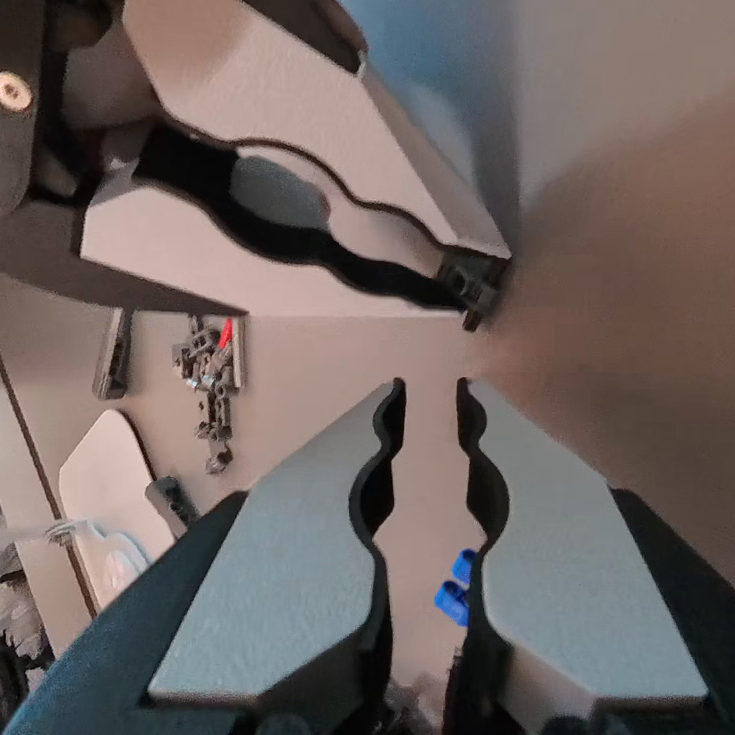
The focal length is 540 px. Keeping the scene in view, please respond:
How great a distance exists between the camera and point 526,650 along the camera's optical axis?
0.200ft

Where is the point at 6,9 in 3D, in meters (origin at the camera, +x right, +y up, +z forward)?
(-0.059, 0.058, 0.109)

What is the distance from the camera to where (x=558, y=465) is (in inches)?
3.74

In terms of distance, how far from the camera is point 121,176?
5.54 inches

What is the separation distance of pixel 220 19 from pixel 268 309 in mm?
65

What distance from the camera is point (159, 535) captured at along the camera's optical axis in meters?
0.348

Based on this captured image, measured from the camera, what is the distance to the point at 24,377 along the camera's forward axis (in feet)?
1.606

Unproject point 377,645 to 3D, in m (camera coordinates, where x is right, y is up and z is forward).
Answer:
(0.002, -0.037, 0.068)

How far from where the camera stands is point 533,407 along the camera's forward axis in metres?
0.161

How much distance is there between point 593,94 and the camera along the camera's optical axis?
0.143m

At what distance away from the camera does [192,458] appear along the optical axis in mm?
313

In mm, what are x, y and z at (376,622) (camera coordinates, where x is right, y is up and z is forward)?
(1, -34, 68)

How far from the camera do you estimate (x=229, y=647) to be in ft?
0.218
